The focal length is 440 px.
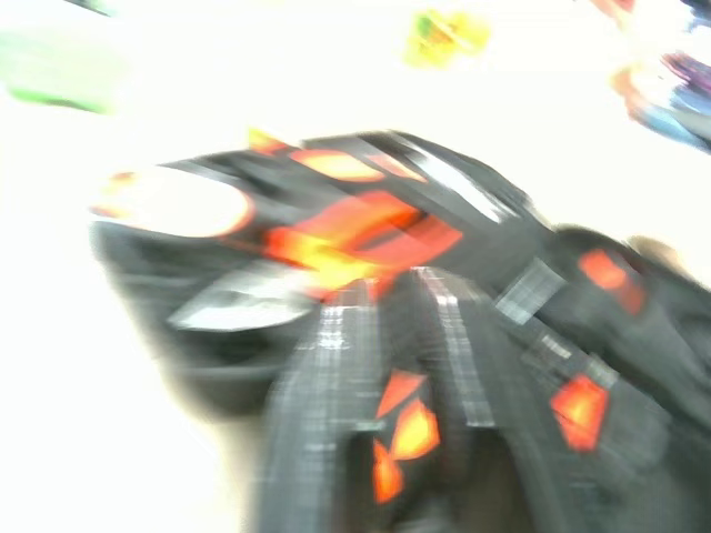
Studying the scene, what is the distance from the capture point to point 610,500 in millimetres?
141

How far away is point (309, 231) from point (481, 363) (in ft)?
0.49

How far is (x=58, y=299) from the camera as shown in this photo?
0.567ft

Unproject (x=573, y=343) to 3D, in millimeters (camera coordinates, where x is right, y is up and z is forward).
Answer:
(94, -34, 190)

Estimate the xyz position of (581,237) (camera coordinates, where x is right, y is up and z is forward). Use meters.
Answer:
(0.138, 0.018, 0.269)

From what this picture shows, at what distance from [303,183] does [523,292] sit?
0.13 meters

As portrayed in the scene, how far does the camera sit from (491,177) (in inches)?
11.78

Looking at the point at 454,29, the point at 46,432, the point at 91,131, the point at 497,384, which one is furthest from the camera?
the point at 454,29

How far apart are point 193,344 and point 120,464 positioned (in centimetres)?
4.0

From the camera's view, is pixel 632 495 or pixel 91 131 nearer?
pixel 632 495

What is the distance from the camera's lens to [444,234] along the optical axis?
0.777 ft

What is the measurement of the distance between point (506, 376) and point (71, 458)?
128 millimetres

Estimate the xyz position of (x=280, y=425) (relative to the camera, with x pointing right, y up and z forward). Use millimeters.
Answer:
(-11, -23, 63)

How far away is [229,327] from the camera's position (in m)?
0.15

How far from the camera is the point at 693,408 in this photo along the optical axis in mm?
184

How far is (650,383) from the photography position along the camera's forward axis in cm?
19.0

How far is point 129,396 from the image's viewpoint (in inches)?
5.79

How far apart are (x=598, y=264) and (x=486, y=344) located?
0.699 ft

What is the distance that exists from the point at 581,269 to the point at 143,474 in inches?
8.96

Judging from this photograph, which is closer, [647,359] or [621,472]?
[621,472]

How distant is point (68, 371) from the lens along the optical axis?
149mm

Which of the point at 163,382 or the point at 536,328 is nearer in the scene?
the point at 163,382

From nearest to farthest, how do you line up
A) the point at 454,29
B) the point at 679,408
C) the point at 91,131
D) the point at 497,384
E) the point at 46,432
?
the point at 497,384
the point at 46,432
the point at 679,408
the point at 91,131
the point at 454,29
